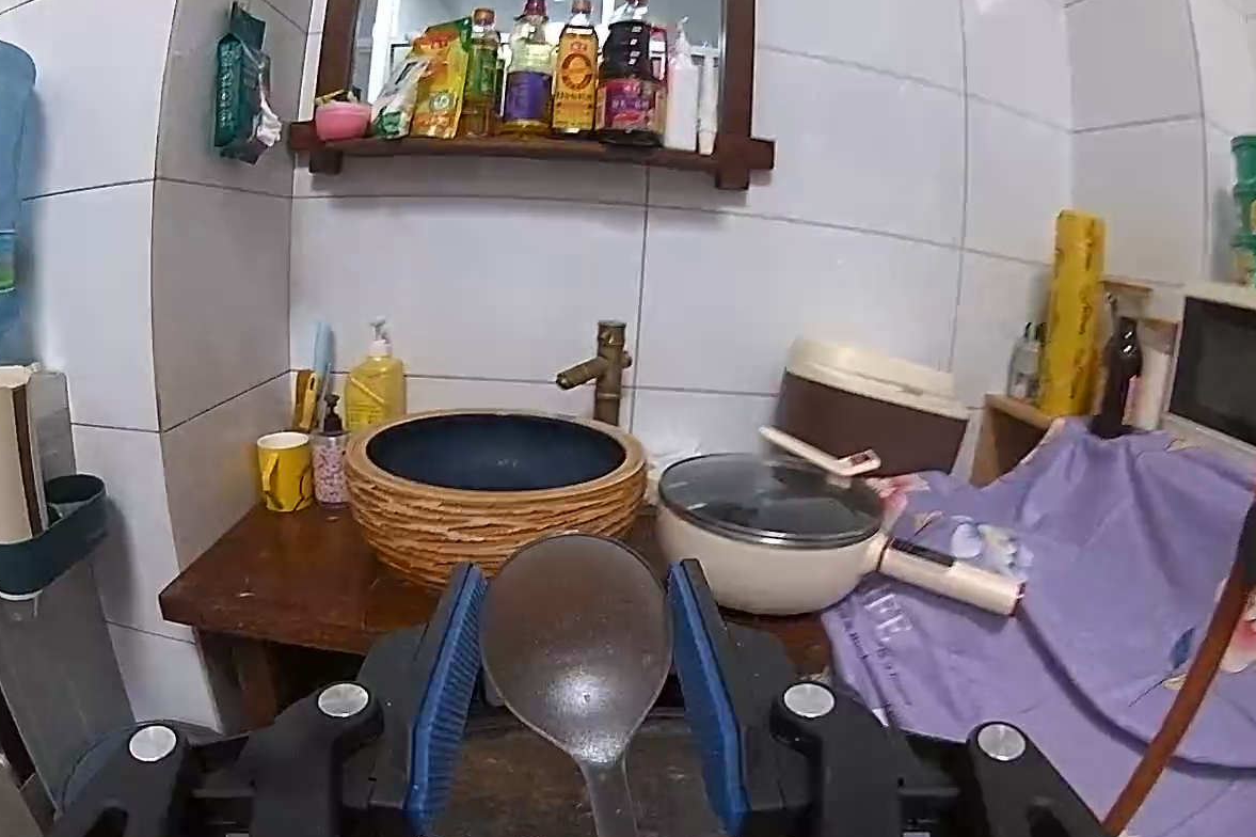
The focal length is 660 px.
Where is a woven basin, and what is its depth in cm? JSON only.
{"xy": [497, 498], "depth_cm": 66.3}
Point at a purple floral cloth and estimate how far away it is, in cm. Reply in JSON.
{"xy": [1109, 634], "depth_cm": 56.2}
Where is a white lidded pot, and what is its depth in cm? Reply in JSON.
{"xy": [769, 535], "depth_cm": 65.8}
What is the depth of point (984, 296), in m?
1.05
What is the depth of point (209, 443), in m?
0.79
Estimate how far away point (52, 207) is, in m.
0.59
